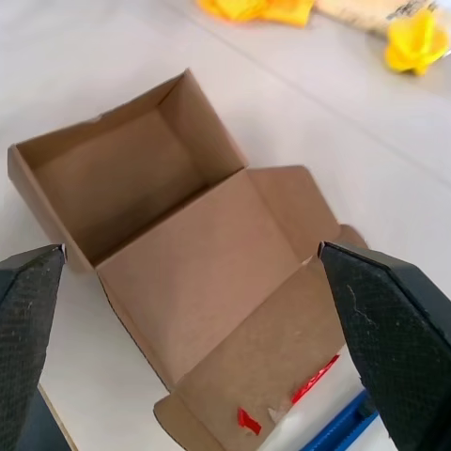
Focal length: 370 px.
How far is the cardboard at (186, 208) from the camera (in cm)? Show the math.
Physical size: about 23.3 cm
Endpoints: (123, 105), (296, 389)
Size in pixels = sqrt((296 - 123)^2 + (389 - 105)^2) = 333 px
Depth = focal length * physical size / size in pixels = 370 * 23.3 / 333 = 25.9 cm
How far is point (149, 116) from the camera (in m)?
0.314
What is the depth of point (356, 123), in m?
0.388
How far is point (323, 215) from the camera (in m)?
0.260
